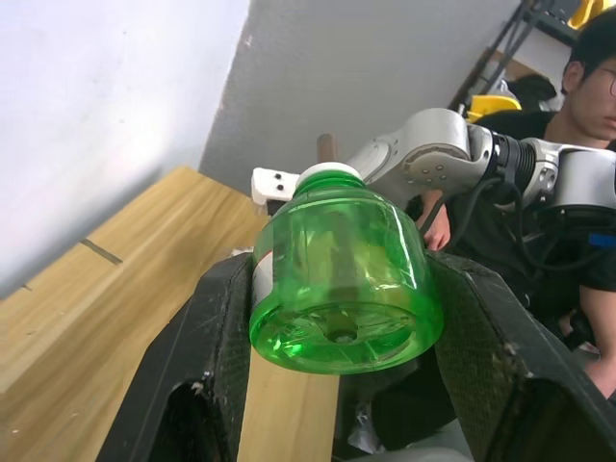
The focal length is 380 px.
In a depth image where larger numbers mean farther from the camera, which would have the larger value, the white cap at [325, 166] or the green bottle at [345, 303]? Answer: The white cap.
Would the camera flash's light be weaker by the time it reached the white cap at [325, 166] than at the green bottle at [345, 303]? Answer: Yes.
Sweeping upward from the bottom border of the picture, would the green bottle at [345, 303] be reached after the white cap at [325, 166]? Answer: No.
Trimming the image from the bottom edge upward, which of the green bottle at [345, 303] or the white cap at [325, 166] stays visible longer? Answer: The white cap.
